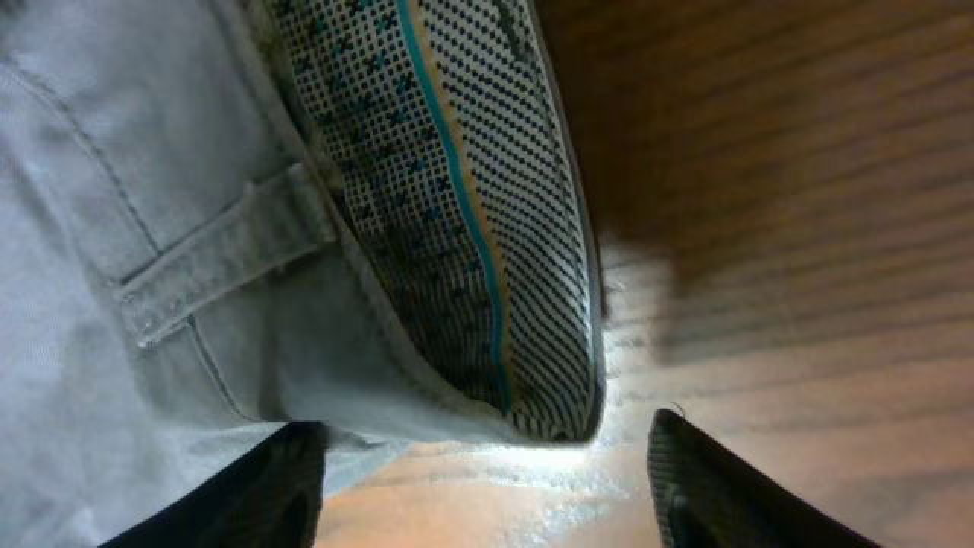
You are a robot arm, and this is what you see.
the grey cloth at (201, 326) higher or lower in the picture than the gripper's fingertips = higher
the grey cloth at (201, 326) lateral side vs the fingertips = left
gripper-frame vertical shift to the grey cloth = up 1 centimeter
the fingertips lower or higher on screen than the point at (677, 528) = higher
